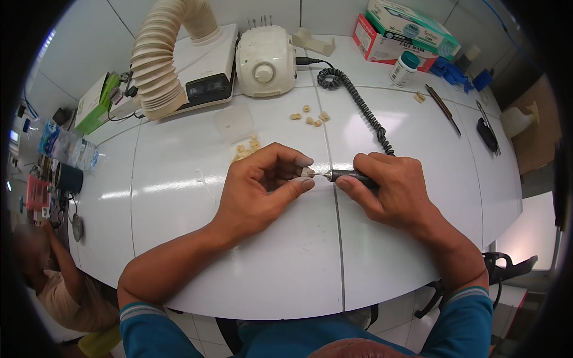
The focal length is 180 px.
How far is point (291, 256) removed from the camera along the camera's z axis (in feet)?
0.834

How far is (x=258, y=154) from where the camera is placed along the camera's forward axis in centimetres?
20.0

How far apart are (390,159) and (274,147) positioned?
148 mm

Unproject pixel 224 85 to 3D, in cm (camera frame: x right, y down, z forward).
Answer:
(-10.1, -16.1, 25.3)

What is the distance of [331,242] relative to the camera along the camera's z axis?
10.22 inches

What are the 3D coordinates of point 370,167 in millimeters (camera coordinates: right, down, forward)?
(103, -22, 209)

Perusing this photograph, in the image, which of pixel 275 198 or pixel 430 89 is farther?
pixel 430 89

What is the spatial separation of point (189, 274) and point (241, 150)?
21.1cm

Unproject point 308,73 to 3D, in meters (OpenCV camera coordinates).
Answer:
(0.043, -0.221, 0.312)

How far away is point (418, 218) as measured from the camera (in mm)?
190

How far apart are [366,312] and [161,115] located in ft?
2.209

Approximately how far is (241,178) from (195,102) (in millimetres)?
188

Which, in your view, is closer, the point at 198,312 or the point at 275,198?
the point at 275,198

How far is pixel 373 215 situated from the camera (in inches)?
8.46

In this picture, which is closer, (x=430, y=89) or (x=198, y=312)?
(x=198, y=312)

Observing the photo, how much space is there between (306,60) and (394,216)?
0.992 feet

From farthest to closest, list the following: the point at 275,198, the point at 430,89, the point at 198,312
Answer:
the point at 430,89 → the point at 198,312 → the point at 275,198

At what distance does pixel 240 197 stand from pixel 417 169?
23.2 cm

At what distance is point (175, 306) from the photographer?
24.5 cm

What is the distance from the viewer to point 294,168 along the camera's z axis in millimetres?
232

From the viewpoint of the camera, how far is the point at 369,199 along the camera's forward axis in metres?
0.211

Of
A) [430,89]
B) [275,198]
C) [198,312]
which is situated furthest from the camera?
[430,89]

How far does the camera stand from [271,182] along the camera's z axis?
25.2 centimetres
